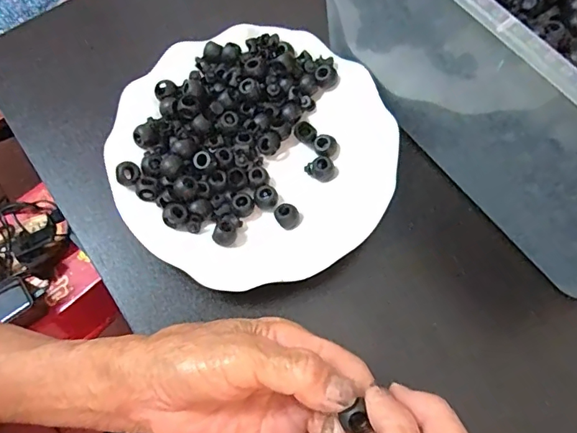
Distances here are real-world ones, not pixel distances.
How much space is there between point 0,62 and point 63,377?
0.853 ft

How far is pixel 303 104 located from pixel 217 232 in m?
0.11

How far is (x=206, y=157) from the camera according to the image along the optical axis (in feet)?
0.99

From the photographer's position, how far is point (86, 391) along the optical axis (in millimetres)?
248

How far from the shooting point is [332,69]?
33.1 centimetres

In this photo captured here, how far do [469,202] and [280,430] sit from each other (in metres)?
0.19

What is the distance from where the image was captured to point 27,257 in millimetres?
675

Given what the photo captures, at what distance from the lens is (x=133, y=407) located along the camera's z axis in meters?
0.24

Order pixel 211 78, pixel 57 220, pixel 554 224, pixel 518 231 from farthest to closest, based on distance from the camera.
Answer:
pixel 57 220
pixel 211 78
pixel 518 231
pixel 554 224

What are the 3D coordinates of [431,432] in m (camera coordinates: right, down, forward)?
(0.059, 0.089, 0.204)

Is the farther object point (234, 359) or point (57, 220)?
point (57, 220)

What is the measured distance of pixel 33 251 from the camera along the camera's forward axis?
67.7 cm

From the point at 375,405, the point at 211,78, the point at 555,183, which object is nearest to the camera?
the point at 375,405

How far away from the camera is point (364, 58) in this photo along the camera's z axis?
341mm

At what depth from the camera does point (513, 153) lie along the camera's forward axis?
0.849 feet

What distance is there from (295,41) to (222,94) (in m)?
0.07

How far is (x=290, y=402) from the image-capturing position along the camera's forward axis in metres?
0.25

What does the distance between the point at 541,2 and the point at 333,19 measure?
0.421 feet

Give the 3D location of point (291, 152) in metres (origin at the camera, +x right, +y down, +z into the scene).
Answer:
(0.001, -0.044, 0.333)

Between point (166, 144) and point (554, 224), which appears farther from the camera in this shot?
point (166, 144)

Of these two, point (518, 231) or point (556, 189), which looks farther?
point (518, 231)

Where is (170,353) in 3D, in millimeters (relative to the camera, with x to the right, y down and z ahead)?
(-57, 65, 227)

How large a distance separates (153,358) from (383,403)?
10.9cm
